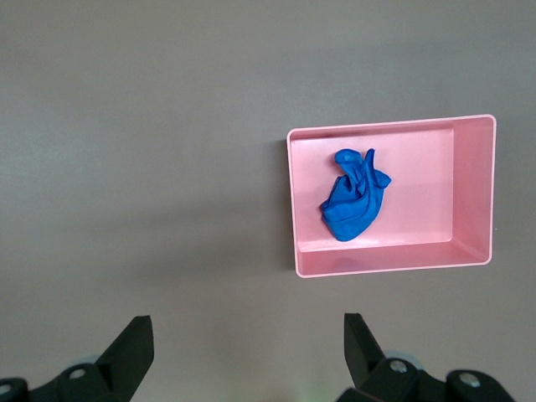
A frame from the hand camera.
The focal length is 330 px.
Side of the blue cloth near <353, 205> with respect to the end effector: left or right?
right
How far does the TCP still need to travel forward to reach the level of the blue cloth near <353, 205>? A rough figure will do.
approx. 0.41 m
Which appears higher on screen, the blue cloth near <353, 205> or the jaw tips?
the blue cloth near <353, 205>
